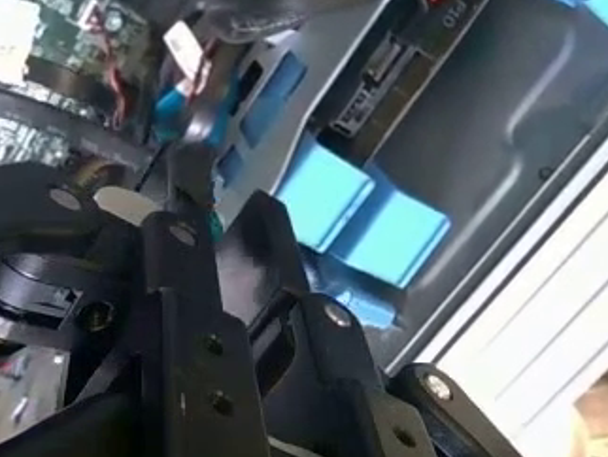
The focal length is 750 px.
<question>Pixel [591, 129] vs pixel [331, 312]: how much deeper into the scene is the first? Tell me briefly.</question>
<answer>Approximately 101 millimeters.</answer>
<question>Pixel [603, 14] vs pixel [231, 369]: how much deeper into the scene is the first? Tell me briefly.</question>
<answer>Approximately 114 millimeters.</answer>
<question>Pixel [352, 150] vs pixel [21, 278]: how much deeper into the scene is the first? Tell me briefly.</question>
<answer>Approximately 112 millimeters.</answer>
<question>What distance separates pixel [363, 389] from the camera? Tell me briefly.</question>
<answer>99 millimeters or so.</answer>
